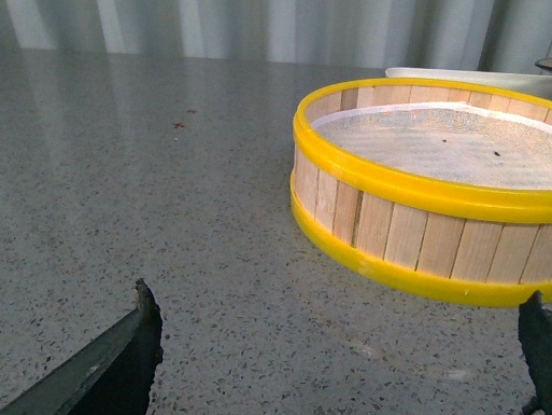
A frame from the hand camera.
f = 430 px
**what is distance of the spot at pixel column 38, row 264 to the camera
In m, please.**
about 0.249 m

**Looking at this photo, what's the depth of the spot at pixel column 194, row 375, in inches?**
about 7.1 in

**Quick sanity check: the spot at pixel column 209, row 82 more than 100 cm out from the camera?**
no

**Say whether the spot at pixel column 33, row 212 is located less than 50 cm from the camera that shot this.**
yes

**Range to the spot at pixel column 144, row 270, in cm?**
about 24.4 cm

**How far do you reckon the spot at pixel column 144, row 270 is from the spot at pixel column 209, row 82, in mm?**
about 441 mm

